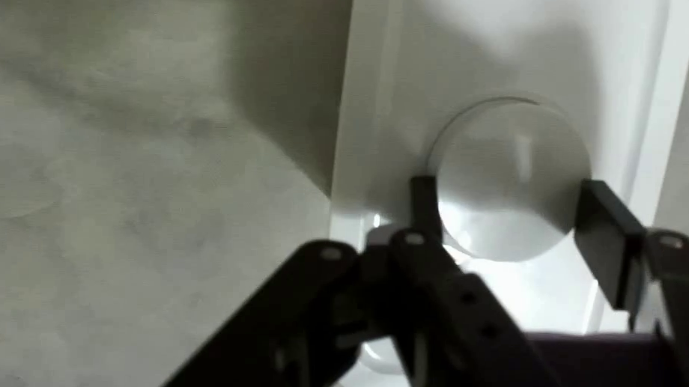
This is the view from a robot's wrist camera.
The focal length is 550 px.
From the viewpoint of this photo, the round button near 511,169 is 15.9 centimeters away.
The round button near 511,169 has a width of 4.6 centimeters.
